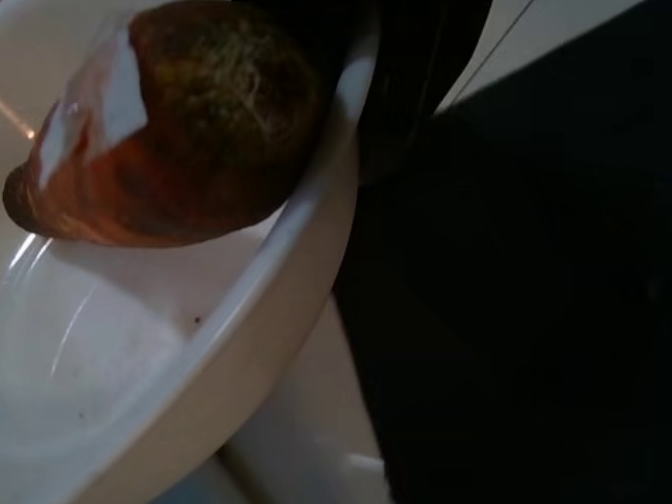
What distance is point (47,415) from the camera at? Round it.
Around 5 in.
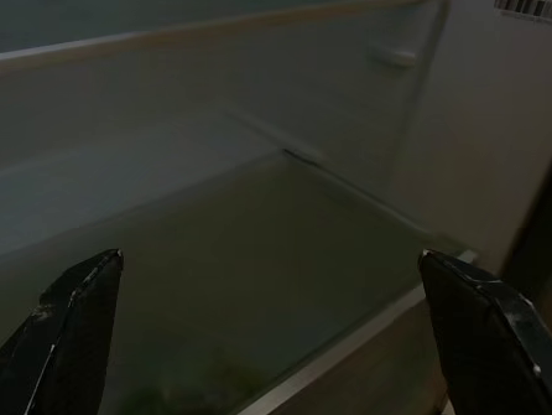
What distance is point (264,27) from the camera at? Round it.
Around 11 in.
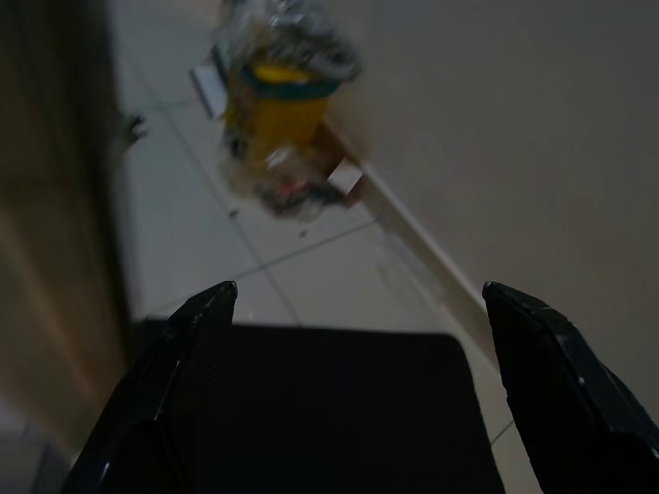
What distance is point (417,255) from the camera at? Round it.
Around 41 in.
